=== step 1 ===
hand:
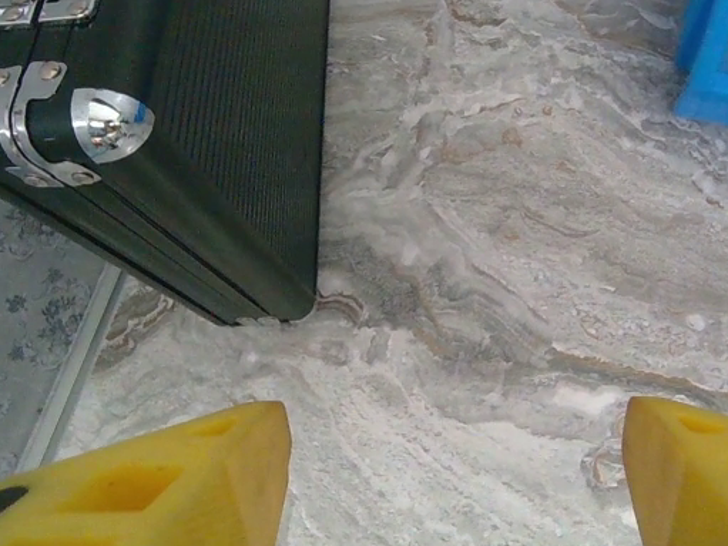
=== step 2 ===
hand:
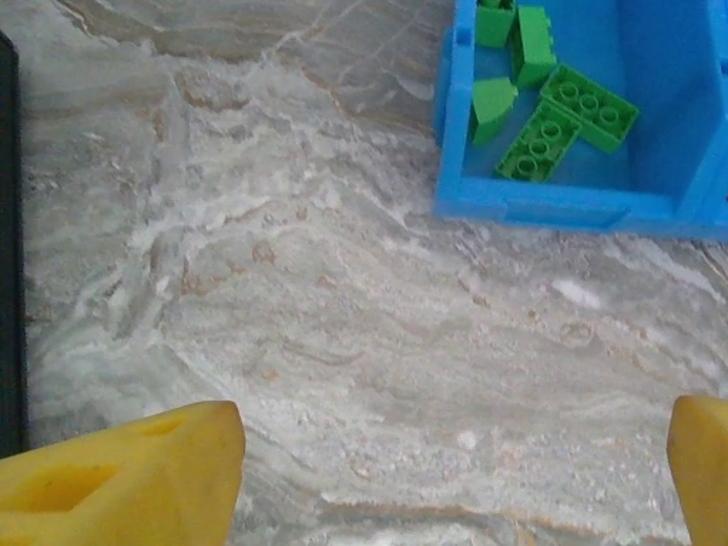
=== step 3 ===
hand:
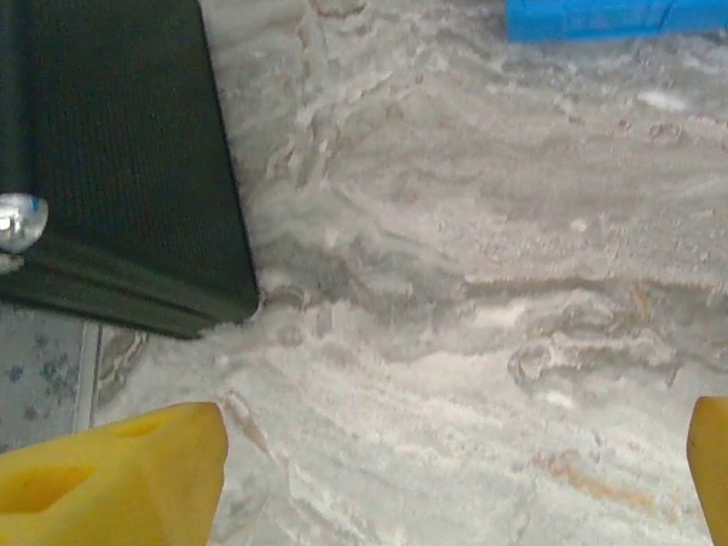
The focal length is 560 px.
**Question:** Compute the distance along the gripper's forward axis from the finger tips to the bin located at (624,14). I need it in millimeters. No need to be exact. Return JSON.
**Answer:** {"result_mm": 338}

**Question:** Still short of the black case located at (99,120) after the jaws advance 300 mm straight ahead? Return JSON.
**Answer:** {"result": false}

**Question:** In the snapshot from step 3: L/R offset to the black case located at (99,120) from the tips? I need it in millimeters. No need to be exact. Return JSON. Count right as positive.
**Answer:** {"right_mm": -173}

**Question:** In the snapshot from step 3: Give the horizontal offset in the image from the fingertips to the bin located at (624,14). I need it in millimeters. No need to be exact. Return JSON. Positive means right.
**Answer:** {"right_mm": 118}

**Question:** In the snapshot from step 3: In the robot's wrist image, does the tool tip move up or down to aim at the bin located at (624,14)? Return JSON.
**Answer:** {"result": "up"}

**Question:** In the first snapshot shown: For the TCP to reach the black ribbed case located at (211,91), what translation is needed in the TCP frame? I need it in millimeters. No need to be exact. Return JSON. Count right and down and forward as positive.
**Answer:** {"right_mm": -91, "down_mm": -25, "forward_mm": 140}

